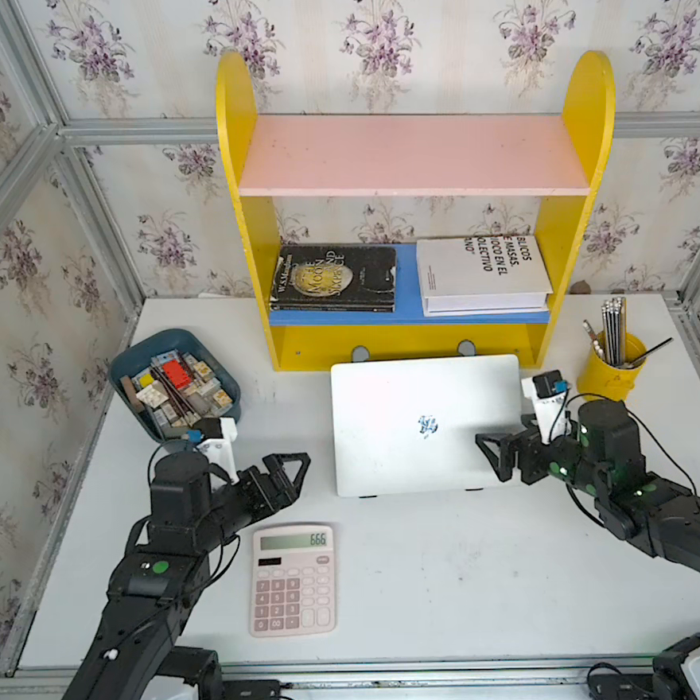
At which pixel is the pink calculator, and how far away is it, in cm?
(293, 568), 84.4 cm
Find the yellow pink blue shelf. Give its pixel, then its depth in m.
(273, 157), 0.855 m
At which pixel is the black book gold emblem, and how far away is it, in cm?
(307, 278), 104.2 cm
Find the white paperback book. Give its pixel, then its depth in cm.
(454, 276), 101.1 cm
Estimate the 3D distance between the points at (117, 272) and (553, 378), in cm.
89.8
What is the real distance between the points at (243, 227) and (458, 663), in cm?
68.6
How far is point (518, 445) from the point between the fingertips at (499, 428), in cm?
9.5
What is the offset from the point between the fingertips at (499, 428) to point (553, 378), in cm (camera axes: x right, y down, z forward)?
5.2, -8.0, -10.6
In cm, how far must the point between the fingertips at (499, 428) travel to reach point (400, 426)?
15.7
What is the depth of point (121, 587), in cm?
56.3
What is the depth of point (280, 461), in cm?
72.8
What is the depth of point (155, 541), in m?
0.615
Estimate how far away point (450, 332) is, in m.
1.160
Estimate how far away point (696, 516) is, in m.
0.587
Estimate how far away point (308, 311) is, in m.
0.993
